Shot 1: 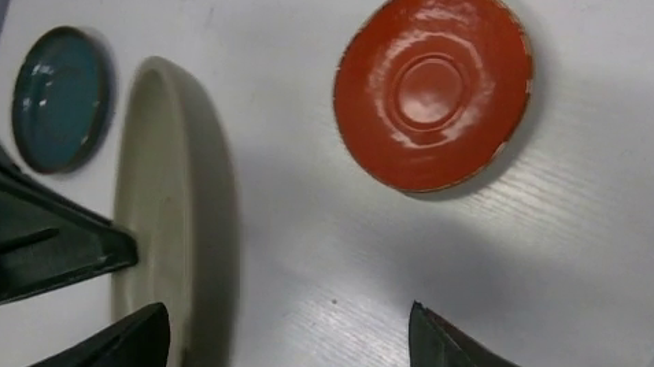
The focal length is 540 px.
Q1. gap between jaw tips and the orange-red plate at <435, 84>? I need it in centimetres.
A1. The orange-red plate at <435, 84> is located 21.8 centimetres from the end effector's fingertips.

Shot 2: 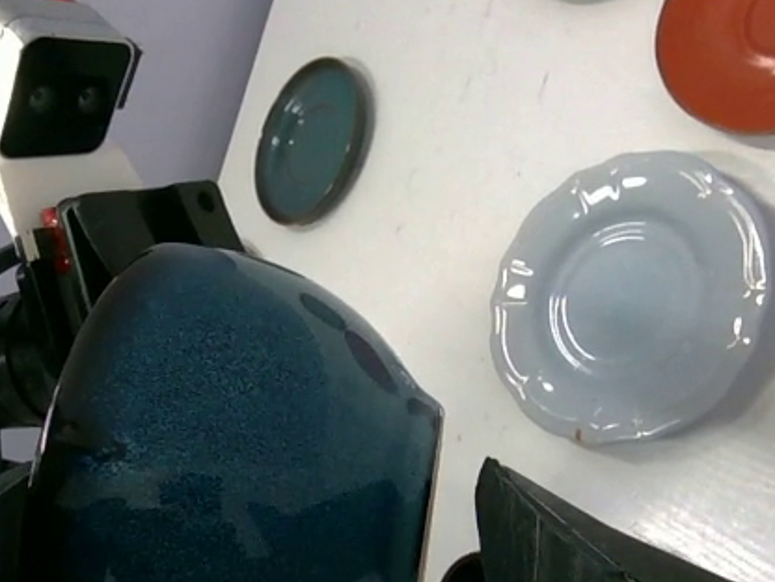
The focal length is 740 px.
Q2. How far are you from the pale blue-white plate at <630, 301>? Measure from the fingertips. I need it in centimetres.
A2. From the end effector fingertips to the pale blue-white plate at <630, 301> it is 29.5 centimetres.

